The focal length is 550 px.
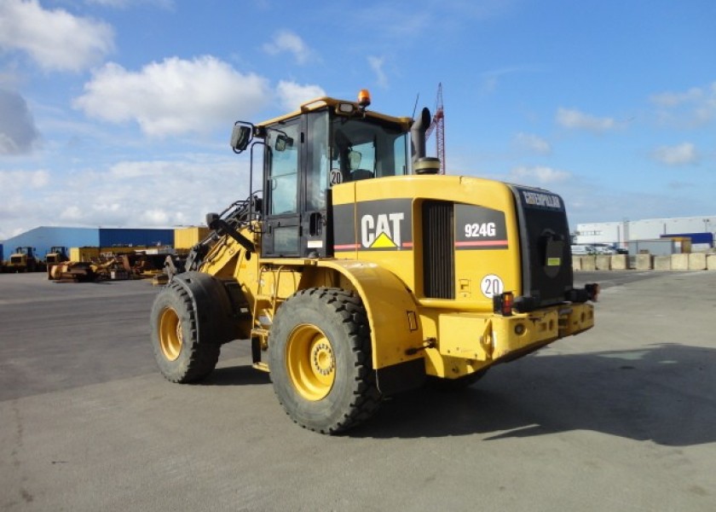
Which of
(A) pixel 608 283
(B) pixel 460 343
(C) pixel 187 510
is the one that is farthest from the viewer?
(A) pixel 608 283

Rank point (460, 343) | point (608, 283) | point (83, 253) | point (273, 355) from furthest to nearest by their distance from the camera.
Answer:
point (83, 253) > point (608, 283) > point (273, 355) > point (460, 343)

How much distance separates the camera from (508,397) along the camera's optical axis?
585cm

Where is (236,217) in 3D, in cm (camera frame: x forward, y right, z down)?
(702, -156, -50)

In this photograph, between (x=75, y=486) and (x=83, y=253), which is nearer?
(x=75, y=486)

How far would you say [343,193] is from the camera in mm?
5328

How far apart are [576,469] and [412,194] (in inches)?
98.2

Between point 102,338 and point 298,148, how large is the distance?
664cm

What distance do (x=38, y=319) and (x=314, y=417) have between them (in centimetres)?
1145

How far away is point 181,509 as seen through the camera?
11.1 ft

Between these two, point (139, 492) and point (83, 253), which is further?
point (83, 253)

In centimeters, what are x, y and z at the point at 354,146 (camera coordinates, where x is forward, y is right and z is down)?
(580, -4, -116)

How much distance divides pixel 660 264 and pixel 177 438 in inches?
1400

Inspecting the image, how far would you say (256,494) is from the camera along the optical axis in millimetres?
3584

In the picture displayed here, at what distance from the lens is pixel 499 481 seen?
12.1ft

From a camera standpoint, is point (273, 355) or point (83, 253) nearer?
point (273, 355)

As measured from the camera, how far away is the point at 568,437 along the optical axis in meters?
4.58

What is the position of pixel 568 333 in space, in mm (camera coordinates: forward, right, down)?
(4941, 1911, 699)

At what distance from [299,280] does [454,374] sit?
1.87 m

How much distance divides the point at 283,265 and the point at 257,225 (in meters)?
0.91

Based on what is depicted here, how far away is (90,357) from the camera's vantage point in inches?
327

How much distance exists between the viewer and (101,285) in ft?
87.6

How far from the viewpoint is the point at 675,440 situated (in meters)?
4.47
